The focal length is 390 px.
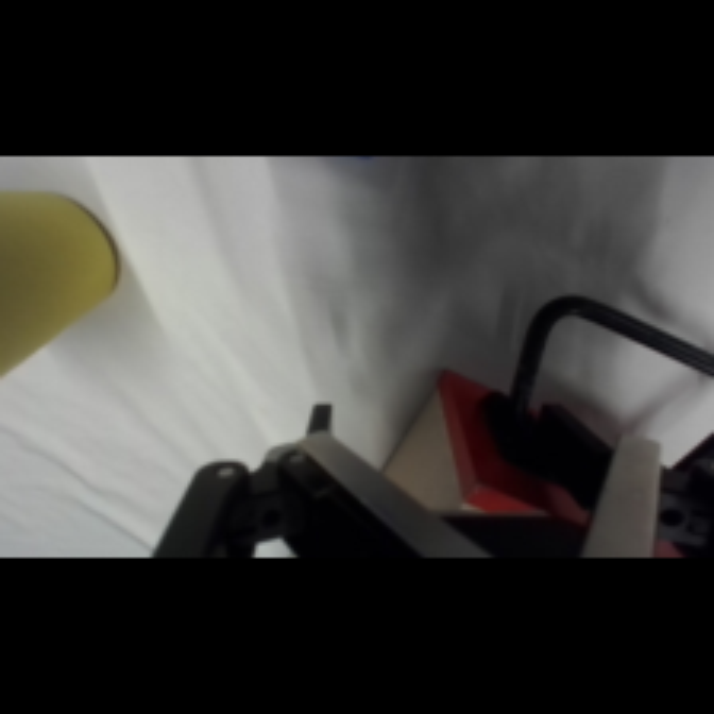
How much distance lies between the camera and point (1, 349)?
13.6 centimetres

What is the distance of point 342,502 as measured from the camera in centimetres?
8.9

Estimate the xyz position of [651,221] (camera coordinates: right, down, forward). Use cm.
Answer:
(11.8, -5.6, 15.5)

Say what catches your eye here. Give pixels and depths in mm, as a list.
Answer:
- black loop handle (543, 329): 158 mm

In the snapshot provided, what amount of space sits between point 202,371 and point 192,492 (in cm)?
13.7

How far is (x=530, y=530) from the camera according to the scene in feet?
0.27

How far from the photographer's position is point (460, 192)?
0.521ft

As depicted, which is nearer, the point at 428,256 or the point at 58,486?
the point at 428,256

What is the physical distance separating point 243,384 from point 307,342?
0.158 ft

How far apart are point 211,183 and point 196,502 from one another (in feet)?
0.46

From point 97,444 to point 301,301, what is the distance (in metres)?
0.18

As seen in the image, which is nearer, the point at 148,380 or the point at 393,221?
the point at 393,221

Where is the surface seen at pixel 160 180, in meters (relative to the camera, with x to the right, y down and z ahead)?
(-0.088, -0.082, 0.172)

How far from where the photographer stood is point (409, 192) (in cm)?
16.2

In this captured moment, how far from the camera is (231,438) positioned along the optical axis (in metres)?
0.24

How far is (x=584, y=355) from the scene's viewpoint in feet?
0.61

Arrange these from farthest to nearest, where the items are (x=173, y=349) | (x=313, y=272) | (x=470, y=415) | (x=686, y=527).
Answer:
(x=173, y=349), (x=313, y=272), (x=470, y=415), (x=686, y=527)

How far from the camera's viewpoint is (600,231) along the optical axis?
0.16 m
